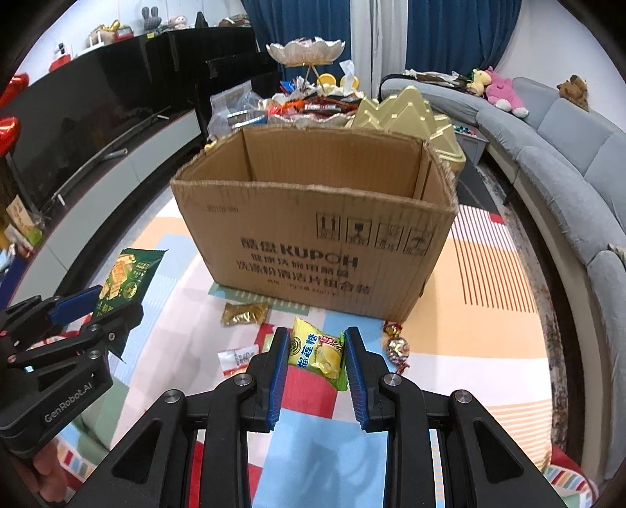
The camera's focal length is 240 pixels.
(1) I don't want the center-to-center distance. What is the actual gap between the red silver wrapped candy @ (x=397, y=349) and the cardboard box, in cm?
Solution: 1.9 cm.
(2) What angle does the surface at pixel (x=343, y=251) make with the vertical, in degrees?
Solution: 2 degrees.
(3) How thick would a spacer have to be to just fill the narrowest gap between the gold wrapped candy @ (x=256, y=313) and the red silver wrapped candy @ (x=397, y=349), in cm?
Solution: 12.8 cm.
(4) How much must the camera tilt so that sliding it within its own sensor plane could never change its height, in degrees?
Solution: 42 degrees.
